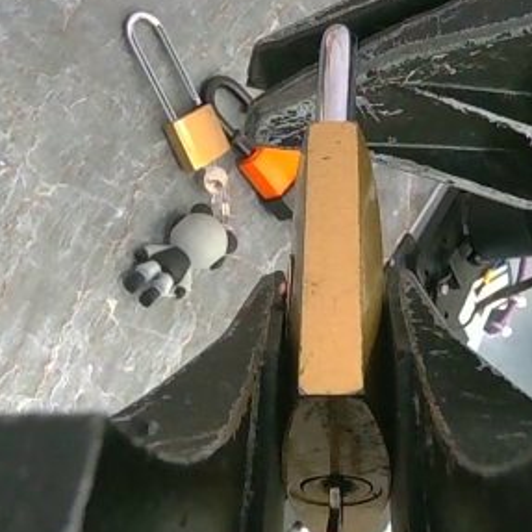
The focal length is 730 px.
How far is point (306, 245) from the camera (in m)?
0.11
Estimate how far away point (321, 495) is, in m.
0.11
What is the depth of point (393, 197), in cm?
52.5
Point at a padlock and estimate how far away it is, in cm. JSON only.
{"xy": [195, 134], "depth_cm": 35.7}
